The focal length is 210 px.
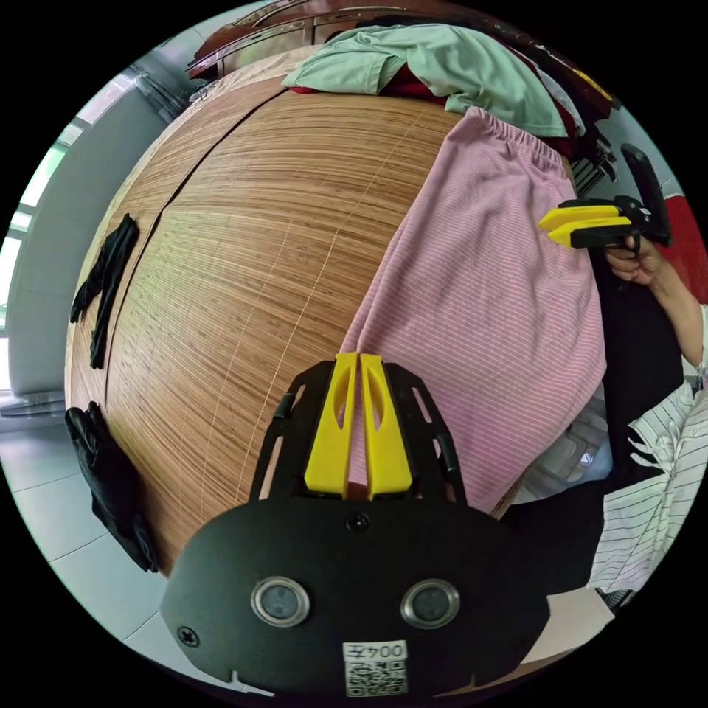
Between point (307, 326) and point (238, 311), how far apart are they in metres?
0.105

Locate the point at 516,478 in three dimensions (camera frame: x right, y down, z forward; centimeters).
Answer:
(18.0, 13.2, 16.9)

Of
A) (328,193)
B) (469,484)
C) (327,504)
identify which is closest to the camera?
(327,504)

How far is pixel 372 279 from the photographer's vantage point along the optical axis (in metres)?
0.227

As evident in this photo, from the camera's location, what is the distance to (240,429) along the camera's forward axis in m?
0.248

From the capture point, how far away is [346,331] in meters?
0.232

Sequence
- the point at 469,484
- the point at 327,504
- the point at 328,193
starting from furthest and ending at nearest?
the point at 328,193
the point at 469,484
the point at 327,504

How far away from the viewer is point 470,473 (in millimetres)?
187

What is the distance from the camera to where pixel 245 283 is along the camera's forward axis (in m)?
0.250

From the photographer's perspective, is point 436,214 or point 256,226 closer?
point 436,214

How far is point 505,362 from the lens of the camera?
187 millimetres

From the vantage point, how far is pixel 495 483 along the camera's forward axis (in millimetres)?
178

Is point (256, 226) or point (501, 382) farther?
point (256, 226)

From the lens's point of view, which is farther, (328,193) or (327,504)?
(328,193)

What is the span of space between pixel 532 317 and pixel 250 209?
0.417 meters

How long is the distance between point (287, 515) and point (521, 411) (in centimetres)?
24.3

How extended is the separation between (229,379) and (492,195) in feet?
1.432

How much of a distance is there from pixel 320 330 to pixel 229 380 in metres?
0.145

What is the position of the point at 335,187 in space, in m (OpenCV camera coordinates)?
(-0.029, -0.247, 0.236)

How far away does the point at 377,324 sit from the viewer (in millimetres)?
204

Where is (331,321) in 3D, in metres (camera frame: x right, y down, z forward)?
(-0.028, -0.045, 0.235)

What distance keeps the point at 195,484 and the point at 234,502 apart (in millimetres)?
94

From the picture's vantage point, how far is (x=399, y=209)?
22.3 centimetres
